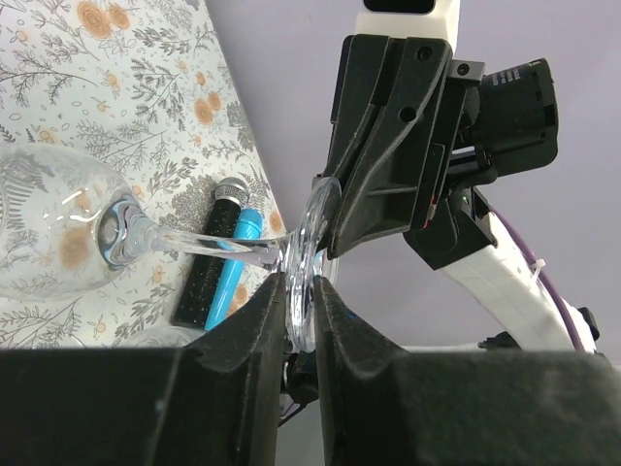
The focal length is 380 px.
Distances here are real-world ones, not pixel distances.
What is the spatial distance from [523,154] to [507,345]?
27.6 centimetres

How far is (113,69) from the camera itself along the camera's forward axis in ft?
1.443

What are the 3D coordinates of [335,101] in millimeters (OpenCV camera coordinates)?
(19, -79, 221)

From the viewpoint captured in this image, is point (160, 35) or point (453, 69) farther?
point (160, 35)

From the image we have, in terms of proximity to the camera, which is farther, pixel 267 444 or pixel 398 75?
pixel 398 75

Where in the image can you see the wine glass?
(126, 233)

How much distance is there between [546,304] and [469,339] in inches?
18.45

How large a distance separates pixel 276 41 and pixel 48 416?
71.4 centimetres

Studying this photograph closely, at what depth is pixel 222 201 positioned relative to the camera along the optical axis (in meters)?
0.542

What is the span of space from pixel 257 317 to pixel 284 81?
65.2 cm

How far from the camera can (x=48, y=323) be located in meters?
0.340

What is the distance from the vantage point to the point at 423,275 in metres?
0.756

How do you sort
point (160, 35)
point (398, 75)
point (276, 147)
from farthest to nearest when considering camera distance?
point (276, 147) > point (160, 35) > point (398, 75)

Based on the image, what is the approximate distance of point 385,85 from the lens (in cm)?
19.4

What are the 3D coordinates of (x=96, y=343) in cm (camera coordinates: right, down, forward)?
(-20.7, 10.7, 37.7)

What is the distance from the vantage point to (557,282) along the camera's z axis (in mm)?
641

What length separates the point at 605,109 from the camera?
20.00 inches

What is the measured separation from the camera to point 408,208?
211mm
